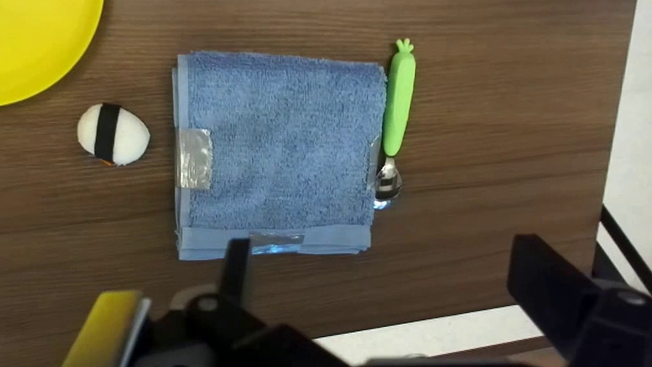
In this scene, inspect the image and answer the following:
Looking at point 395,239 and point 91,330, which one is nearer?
point 91,330

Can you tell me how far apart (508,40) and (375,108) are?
14.6 cm

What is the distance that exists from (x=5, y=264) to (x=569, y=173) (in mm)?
522

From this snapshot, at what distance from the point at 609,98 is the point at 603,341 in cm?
45.3

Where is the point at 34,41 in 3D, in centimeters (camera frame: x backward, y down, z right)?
(-33.9, -10.3, -21.1)

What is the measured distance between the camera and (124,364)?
89 mm

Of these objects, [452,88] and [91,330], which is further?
[452,88]

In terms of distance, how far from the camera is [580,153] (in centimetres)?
48.5

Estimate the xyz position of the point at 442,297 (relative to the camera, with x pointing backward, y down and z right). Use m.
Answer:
(-0.494, 0.117, 0.120)

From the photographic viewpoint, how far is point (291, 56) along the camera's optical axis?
14.76 inches

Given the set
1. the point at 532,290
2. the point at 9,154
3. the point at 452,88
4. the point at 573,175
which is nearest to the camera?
the point at 532,290

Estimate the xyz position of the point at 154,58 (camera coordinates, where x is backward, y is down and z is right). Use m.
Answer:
(-0.365, -0.096, -0.133)

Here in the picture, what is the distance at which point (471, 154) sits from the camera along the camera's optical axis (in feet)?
1.497

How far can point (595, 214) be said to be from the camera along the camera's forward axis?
511 mm

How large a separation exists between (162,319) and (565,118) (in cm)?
45.7

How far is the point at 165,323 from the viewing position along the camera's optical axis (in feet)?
0.368

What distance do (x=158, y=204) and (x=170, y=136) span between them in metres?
0.060

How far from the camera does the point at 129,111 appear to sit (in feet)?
1.217

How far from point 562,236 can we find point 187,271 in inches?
15.05

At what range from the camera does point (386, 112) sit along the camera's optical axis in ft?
1.336

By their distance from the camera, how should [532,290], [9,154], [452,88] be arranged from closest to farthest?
[532,290], [9,154], [452,88]

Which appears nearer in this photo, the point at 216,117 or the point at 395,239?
the point at 216,117

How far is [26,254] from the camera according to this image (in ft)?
1.235
